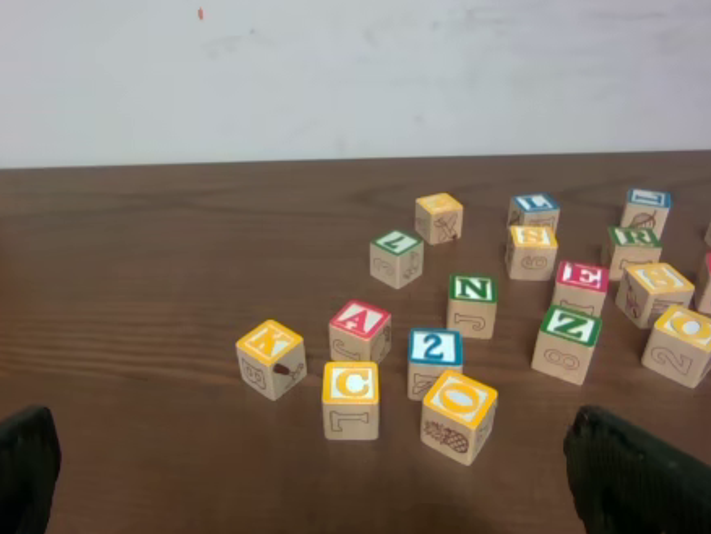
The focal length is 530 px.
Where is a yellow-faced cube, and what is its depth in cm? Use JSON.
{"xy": [273, 361], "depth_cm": 30.1}
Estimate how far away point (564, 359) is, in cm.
30.5
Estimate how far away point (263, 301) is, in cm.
39.9
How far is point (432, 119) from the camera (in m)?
0.583
